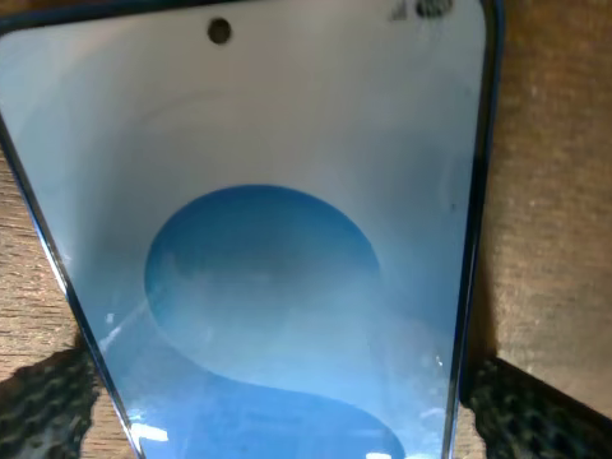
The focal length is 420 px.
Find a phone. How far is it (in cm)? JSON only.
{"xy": [245, 139], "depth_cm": 6.6}
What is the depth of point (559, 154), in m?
0.075
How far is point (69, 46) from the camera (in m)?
0.061
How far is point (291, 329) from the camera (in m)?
0.083
